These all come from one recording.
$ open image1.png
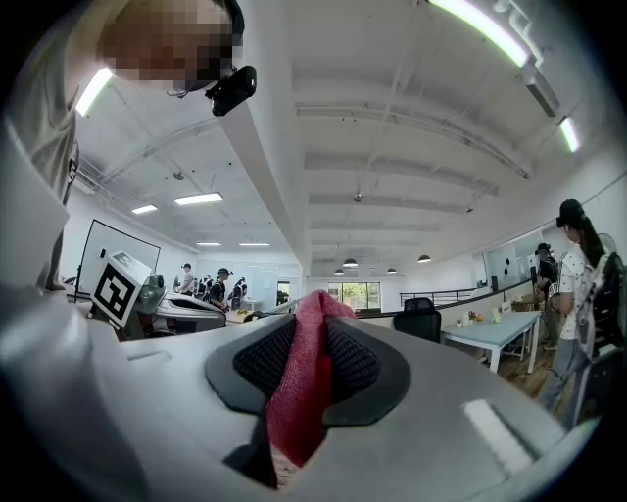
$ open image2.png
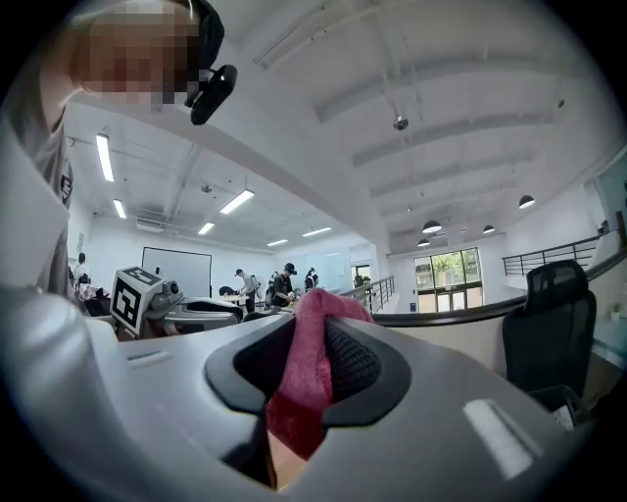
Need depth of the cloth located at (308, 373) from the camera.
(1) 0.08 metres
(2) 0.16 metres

1

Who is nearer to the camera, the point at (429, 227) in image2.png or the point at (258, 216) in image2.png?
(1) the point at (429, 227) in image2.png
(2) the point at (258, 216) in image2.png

1

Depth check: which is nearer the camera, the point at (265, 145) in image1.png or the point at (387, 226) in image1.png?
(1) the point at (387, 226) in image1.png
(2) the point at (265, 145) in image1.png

2

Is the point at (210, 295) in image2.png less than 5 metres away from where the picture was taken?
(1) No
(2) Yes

2

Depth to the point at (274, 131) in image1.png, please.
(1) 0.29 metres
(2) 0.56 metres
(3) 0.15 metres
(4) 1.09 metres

4

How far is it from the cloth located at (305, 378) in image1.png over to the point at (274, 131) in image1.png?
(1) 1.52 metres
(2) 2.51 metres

1

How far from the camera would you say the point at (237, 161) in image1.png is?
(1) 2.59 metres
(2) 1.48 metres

1

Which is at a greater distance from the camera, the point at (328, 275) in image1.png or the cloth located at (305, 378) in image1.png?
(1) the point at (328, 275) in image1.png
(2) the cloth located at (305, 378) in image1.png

1

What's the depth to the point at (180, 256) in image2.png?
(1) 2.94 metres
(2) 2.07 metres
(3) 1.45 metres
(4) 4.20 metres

2

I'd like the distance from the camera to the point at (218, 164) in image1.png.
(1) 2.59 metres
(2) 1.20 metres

1

